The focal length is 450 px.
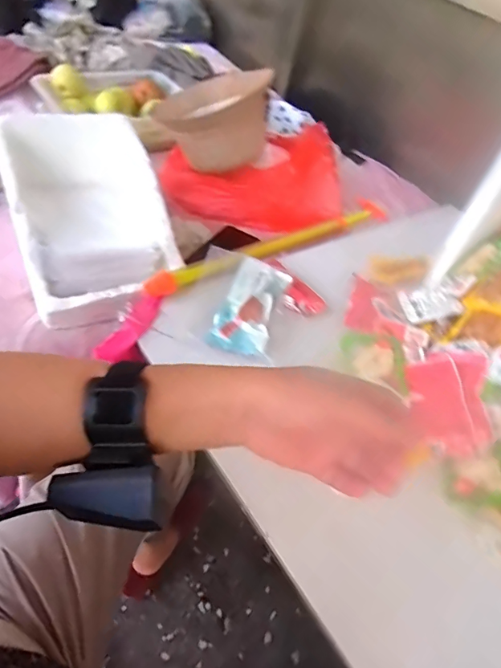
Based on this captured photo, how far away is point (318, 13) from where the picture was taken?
121.8 cm

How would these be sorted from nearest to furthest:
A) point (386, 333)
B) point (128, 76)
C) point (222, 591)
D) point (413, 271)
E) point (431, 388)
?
point (431, 388) → point (386, 333) → point (413, 271) → point (222, 591) → point (128, 76)

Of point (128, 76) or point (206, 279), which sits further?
point (128, 76)

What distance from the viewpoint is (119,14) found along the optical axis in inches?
65.53

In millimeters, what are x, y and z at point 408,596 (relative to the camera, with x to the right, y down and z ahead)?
(157, 261, 444)

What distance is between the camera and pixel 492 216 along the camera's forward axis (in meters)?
0.68

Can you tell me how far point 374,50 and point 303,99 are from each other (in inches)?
9.22

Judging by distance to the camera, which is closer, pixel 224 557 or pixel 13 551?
pixel 13 551

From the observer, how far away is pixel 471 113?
52.73 inches

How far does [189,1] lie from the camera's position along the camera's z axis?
1513 mm

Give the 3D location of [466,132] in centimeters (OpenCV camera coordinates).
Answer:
(66.1, -61.7, 136.3)

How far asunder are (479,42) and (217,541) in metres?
1.46

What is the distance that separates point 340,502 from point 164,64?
3.739ft

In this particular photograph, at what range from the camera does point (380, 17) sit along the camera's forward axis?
1.24 m

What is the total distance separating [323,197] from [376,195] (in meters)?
0.21

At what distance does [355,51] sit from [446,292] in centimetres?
95.7

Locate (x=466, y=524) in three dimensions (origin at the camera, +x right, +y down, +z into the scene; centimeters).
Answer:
(23.6, 20.9, 49.0)

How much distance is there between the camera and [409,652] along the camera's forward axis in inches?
16.33

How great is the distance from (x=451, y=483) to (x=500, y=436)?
0.350ft

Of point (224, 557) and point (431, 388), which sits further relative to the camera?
point (224, 557)

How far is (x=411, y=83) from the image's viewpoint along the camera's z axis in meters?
1.34

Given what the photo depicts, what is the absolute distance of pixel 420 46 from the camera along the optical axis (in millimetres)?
1280

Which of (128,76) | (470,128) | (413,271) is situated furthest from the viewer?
(470,128)
